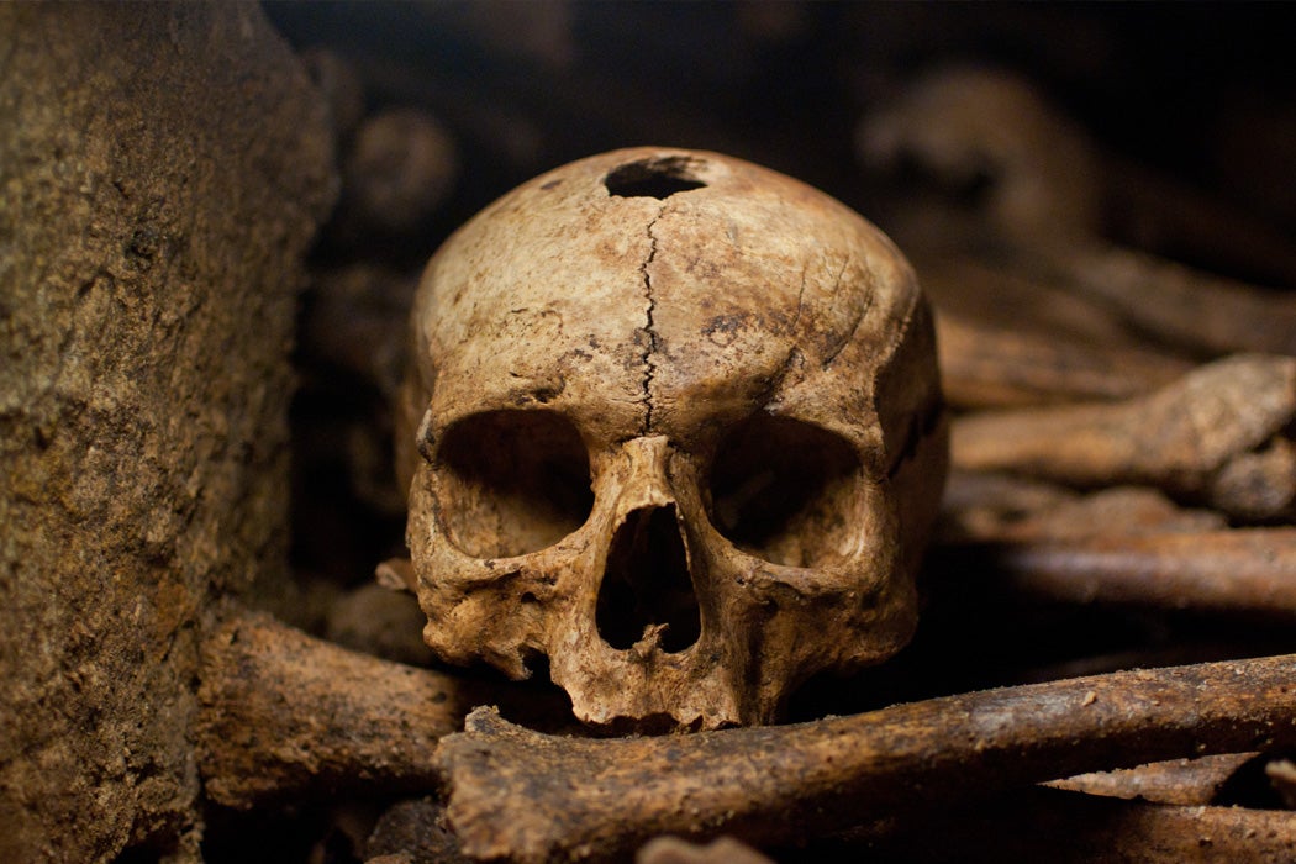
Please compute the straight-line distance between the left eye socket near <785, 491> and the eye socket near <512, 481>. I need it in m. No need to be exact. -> 0.07 metres
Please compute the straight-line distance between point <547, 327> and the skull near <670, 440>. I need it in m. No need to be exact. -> 0.04 metres
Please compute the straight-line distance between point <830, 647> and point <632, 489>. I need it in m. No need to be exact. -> 0.07 metres
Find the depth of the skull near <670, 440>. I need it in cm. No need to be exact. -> 42 centimetres
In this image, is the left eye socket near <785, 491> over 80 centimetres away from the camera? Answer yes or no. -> No
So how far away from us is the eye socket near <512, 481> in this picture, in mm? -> 456 millimetres
